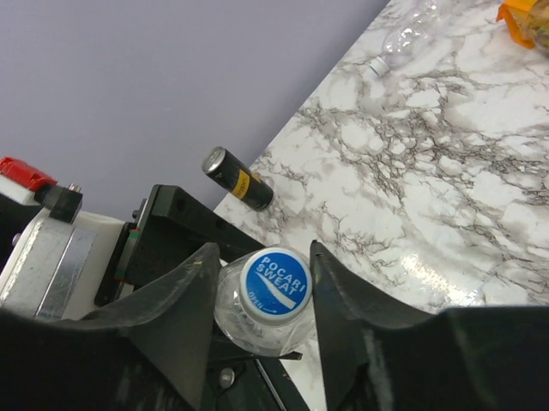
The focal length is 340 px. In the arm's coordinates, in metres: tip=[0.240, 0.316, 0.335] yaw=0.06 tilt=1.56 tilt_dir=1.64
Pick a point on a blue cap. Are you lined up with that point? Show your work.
Blue cap: pixel (275, 277)
Where the gripper would land, going straight down: (451, 379)
Error right in the picture: about 0.009 m (measured in the arm's xy plane; from this camera angle, the point appears left of the landing spot)
Error up in the picture: about -0.017 m (measured in the arm's xy plane; from this camera angle, the point appears above the landing spot)
Picture right, in the arm's axes = (cos(yaw), sin(yaw)) = (cos(0.06), sin(0.06)) = (0.998, 0.060)
Picture up, in the arm's axes = (-sin(yaw), cos(yaw)) = (-0.060, 0.998)
Move = error right * picture right + error up * picture up = 0.009 * (0.998, 0.060) + (-0.017) * (-0.060, 0.998) = (0.010, -0.016) m
Goal = tip + move = (0.240, 0.316) + (0.010, -0.016) = (0.250, 0.300) m
Length of the move = sqrt(0.010^2 + (-0.016)^2) = 0.019 m
Lined up (within 0.02 m)? 0.019 < 0.02, so yes
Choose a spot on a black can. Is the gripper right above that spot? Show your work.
Black can: pixel (221, 166)
Where the gripper would land, going straight down: (451, 379)
Error right in the picture: about -0.224 m
Error up in the picture: about 0.328 m
Picture right, in the arm's axes = (cos(yaw), sin(yaw)) = (cos(0.06), sin(0.06)) = (0.998, 0.060)
Picture up, in the arm's axes = (-sin(yaw), cos(yaw)) = (-0.060, 0.998)
Move = error right * picture right + error up * picture up = -0.224 * (0.998, 0.060) + 0.328 * (-0.060, 0.998) = (-0.243, 0.314) m
Goal = tip + move = (0.240, 0.316) + (-0.243, 0.314) = (-0.003, 0.630) m
Length of the move = sqrt((-0.243)^2 + 0.314^2) = 0.397 m
Lined up (within 0.02 m)? 0.397 >= 0.02, so no
